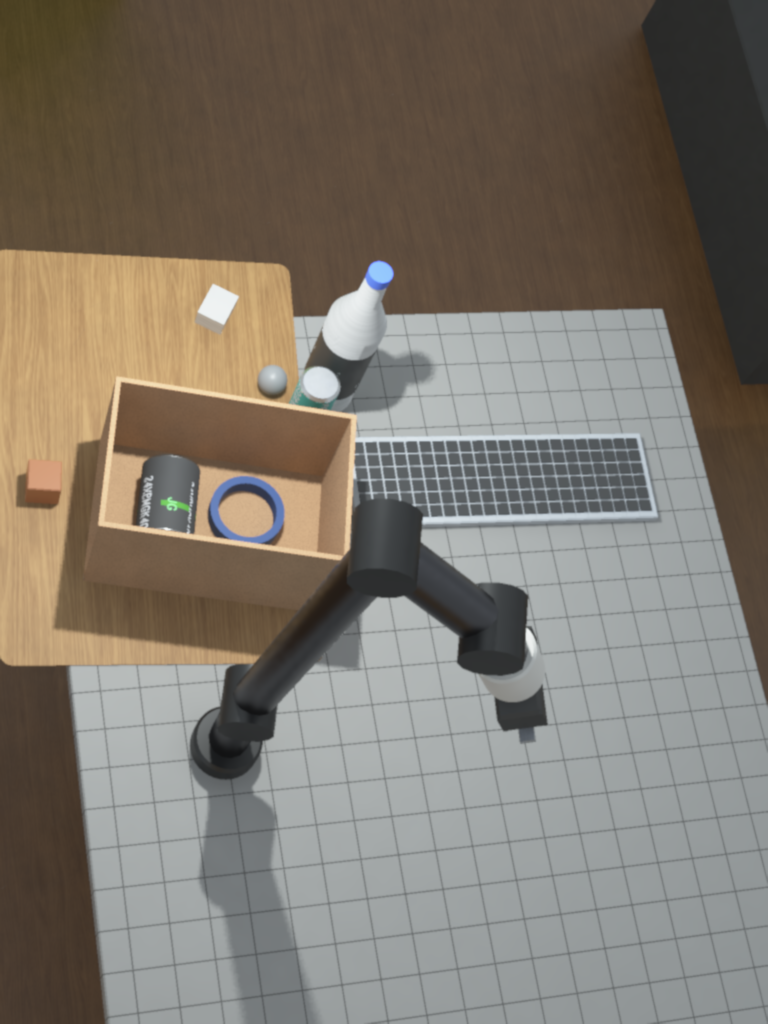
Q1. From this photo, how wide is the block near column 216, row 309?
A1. Approximately 0.04 meters.

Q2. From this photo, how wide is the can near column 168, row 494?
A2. Approximately 0.07 meters.

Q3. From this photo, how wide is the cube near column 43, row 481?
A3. Approximately 0.04 meters.

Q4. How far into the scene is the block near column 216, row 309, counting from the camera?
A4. That's 2.42 meters.

